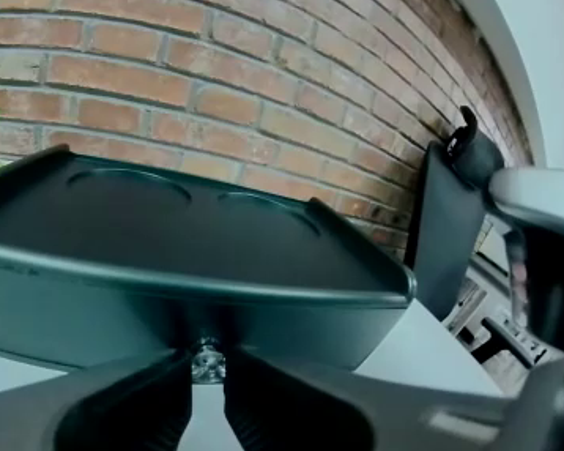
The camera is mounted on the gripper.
viewer distance to the small silver knob at (x=207, y=361):
0.093 m.
the spot at pixel (x=30, y=355)-to-spot at pixel (x=348, y=234) depth gap:
0.111 m.
the spot at pixel (x=141, y=349) camera range:
0.091 m.
depth to the spot at pixel (x=268, y=141):
0.436 m.
more distant: the spot at pixel (x=388, y=85) or the spot at pixel (x=254, y=324):
The spot at pixel (x=388, y=85).
camera range to the spot at pixel (x=92, y=185):
0.112 m.
distance the small silver knob at (x=207, y=361) to the spot at pixel (x=30, y=355):
0.101 m.
